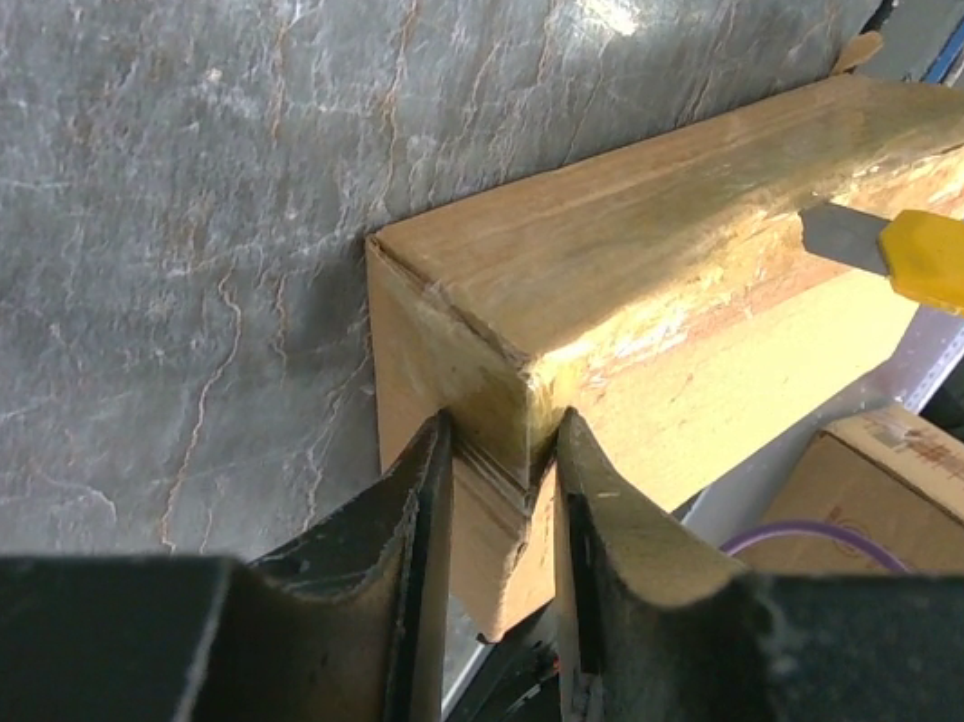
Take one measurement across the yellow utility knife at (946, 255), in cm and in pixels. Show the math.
Physical size ≈ 1.9 cm
Endpoints: (931, 305), (958, 221)
Apparent size = √((958 − 931)² + (305 − 221)²) = 88 px
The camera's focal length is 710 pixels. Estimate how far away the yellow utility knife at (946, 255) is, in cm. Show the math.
Depth = focal length × physical size / apparent size = 710 × 1.9 / 88 = 15.3 cm
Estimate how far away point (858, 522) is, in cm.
42.9
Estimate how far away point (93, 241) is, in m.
0.108
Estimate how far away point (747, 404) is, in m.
0.197
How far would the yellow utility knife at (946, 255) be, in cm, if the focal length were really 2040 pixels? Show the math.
Depth = focal length × physical size / apparent size = 2040 × 1.9 / 88 = 44.0 cm
